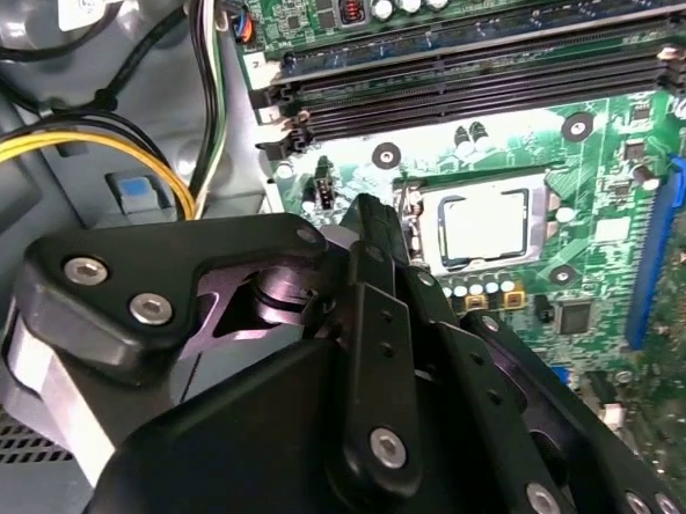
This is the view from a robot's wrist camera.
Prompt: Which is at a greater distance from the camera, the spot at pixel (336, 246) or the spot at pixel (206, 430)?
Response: Between the spot at pixel (336, 246) and the spot at pixel (206, 430), the object deeper in the scene is the spot at pixel (336, 246).

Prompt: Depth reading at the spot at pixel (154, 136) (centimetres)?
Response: From where the picture was taken, the spot at pixel (154, 136) is about 20.3 cm away.

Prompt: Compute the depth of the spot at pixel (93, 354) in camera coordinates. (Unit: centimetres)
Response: Looking through the camera, the spot at pixel (93, 354) is about 6.7 cm away.

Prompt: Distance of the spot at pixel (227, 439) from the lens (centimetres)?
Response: The estimated depth of the spot at pixel (227, 439) from the camera is 6.1 cm.

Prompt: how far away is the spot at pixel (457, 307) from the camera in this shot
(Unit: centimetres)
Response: From the viewpoint of this photo, the spot at pixel (457, 307) is 23.4 cm away.

